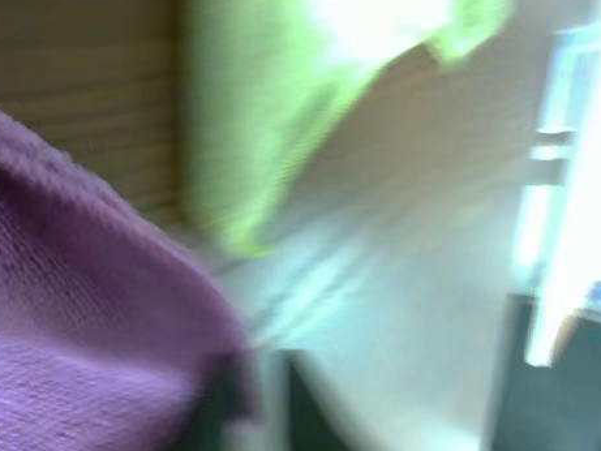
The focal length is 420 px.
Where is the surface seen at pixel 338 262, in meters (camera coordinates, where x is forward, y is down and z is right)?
(0.234, 0.020, 0.020)

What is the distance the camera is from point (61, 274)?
0.339 ft

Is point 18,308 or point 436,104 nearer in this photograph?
point 18,308

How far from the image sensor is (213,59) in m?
0.128

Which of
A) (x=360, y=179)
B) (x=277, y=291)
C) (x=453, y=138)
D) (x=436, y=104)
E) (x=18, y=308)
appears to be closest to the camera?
(x=18, y=308)

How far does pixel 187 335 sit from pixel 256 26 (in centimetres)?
10.0

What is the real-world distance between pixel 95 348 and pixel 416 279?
0.842ft

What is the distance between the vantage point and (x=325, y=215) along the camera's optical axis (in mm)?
215

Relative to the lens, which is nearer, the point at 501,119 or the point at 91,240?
the point at 91,240

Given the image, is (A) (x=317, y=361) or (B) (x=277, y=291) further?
(A) (x=317, y=361)

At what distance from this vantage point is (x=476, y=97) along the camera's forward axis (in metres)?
0.351

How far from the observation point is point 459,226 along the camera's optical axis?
38.1cm

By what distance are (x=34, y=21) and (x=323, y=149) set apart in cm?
13.1

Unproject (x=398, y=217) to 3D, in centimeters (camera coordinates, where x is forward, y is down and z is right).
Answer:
(28.1, -0.5, 6.1)

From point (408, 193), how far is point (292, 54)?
16.0cm

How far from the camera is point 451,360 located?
44.9 centimetres

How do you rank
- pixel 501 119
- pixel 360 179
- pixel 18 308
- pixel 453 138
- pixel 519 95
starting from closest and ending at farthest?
pixel 18 308 < pixel 360 179 < pixel 453 138 < pixel 501 119 < pixel 519 95

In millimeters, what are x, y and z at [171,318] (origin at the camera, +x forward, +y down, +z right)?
(126, 29, -40)

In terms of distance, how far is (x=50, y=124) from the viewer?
0.104 m

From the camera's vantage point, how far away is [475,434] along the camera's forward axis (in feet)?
2.040

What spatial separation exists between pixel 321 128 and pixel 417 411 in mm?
317

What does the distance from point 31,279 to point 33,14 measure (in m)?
0.066

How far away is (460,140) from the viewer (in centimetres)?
34.1
